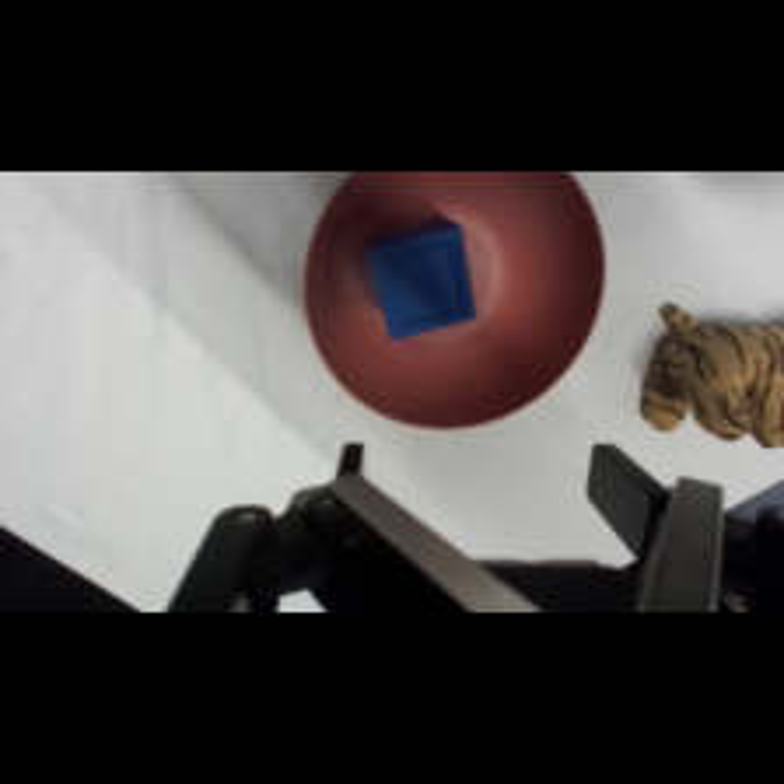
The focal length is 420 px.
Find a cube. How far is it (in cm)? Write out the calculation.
Location: (421, 278)
Edges: (410, 233), (435, 328)
Apparent size = √((435 − 410)² + (328 − 233)²) = 98 px
Real size ≈ 6.3 cm
Distance from the camera = focal length × real size / apparent size = 420 × 6.3 / 98 = 27.0 cm
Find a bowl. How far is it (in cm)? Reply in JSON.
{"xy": [526, 334], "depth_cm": 29.6}
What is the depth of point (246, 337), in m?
0.315
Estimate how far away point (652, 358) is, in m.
0.328
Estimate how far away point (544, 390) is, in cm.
27.1
